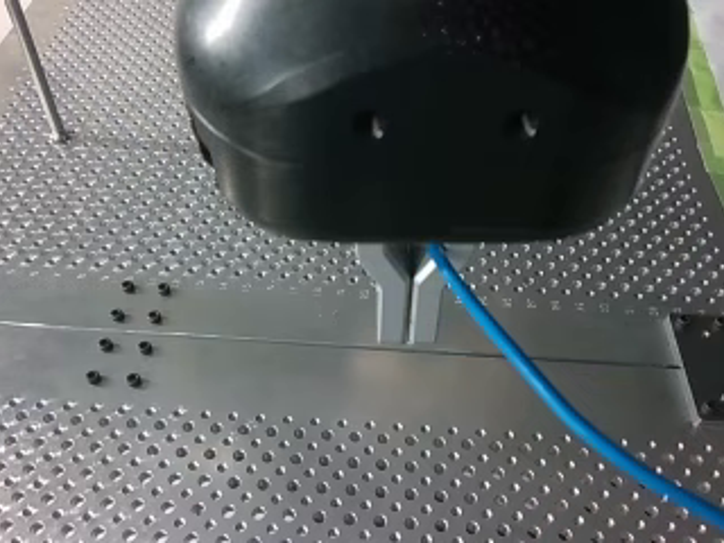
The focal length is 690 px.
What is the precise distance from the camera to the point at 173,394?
0.51m

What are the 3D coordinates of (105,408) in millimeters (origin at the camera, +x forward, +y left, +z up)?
(497, 187, -100)

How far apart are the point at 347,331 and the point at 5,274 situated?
295 mm

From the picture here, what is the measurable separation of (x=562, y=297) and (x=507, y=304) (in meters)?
0.05

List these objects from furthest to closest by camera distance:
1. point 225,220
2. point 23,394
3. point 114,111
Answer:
point 114,111 > point 225,220 > point 23,394

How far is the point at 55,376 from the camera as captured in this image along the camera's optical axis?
0.51 meters

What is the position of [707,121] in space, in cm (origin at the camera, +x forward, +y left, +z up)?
(75.6, -37.3, 16.3)

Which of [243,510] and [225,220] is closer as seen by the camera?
[243,510]

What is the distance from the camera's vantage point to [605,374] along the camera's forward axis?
531 millimetres

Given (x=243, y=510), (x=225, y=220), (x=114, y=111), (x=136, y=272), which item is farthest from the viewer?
(x=114, y=111)

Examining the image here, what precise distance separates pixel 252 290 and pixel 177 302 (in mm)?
62

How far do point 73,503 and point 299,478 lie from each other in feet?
0.49

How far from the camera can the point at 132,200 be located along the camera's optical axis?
64.8cm

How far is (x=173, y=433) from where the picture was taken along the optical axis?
48.6 cm

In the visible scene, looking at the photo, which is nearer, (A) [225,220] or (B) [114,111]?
(A) [225,220]

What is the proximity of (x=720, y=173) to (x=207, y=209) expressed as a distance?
19.98 inches

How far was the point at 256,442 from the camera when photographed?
485 mm

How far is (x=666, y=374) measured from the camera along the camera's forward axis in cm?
53.2

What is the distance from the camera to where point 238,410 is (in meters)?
0.50

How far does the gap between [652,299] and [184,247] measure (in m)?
0.41

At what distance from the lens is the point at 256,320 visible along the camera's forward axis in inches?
21.91

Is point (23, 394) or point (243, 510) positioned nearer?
point (243, 510)

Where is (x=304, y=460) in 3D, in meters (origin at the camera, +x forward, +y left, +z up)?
(0.474, 0.040, -0.132)
